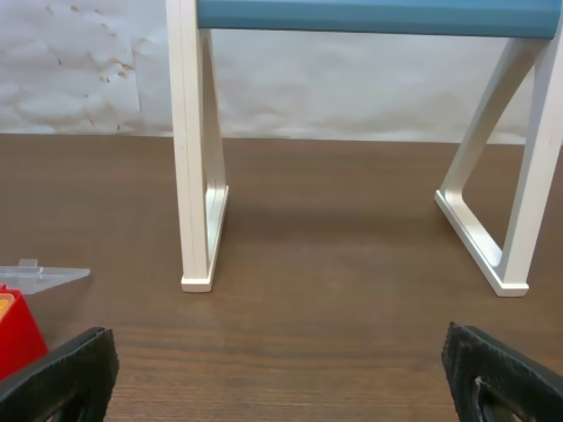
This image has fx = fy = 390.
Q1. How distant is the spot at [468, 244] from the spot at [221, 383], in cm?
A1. 28.6

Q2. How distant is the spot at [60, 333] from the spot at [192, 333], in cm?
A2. 10.6

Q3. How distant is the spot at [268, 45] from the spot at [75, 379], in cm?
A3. 56.5

